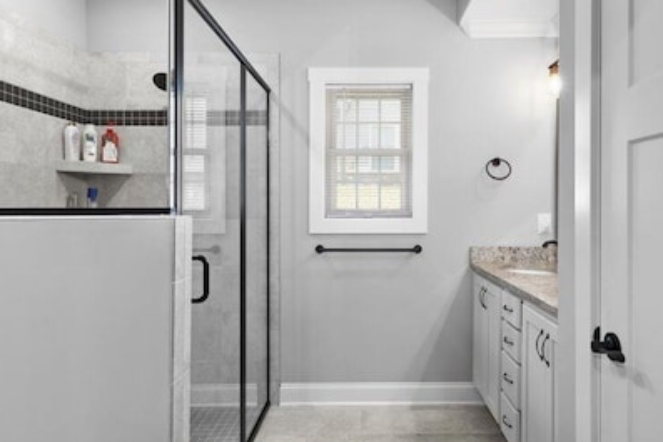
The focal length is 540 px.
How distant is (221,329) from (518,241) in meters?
1.93

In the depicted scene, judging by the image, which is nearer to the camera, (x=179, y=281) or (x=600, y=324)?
(x=600, y=324)

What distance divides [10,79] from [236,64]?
927mm

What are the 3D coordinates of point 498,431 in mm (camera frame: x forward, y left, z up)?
(2864, -906, -1132)

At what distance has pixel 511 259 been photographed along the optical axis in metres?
3.25

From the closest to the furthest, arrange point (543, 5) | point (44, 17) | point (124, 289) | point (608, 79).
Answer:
point (608, 79) < point (124, 289) < point (44, 17) < point (543, 5)

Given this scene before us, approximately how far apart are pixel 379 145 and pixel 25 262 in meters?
2.17

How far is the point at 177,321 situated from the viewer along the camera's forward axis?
165 cm

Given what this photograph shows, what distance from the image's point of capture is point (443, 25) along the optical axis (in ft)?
10.7

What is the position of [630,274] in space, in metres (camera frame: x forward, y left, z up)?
(1.11, -0.64, -0.11)

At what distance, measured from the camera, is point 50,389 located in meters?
1.65

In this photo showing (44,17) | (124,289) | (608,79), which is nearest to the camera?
(608,79)

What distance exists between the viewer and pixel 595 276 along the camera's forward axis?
1243 mm

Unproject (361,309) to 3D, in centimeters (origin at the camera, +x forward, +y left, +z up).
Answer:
(336, -20, -55)

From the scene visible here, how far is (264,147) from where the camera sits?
309 cm

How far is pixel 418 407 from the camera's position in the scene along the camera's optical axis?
10.7 ft

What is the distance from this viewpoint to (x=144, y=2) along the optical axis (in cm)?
167

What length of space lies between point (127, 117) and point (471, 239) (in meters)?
2.23

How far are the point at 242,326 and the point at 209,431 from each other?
63 centimetres

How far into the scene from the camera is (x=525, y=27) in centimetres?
318

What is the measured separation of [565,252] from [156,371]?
1.22 m

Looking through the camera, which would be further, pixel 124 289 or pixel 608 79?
pixel 124 289

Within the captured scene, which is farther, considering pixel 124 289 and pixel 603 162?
pixel 124 289
